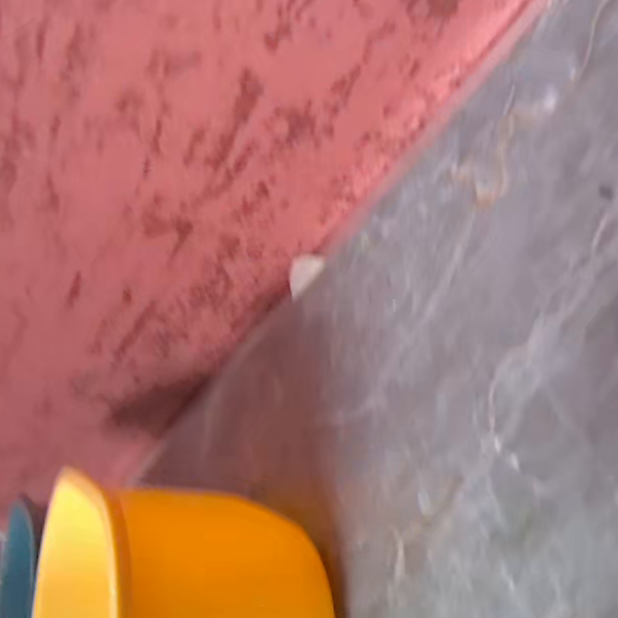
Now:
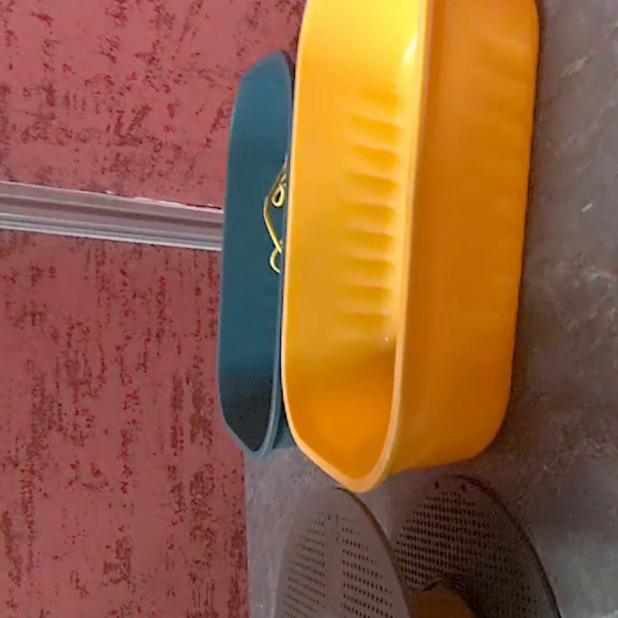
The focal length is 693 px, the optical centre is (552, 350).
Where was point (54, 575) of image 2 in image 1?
out of view
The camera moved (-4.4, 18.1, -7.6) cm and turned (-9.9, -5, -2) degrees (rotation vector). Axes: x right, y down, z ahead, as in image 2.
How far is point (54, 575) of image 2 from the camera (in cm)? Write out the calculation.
In image 1: out of view, so can't triangulate
Depth by eye ≈ 67.1 cm
